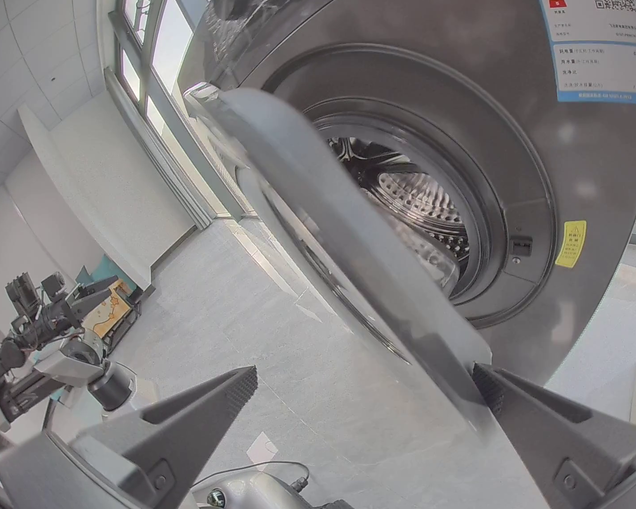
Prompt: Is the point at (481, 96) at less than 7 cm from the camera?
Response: no

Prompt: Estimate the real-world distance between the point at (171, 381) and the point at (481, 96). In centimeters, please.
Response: about 156 cm

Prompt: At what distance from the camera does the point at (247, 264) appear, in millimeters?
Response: about 1641 mm

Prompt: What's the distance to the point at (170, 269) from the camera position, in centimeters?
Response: about 274 cm

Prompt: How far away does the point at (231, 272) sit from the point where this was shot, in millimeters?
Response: about 1672 mm

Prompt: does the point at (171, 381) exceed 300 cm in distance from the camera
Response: no

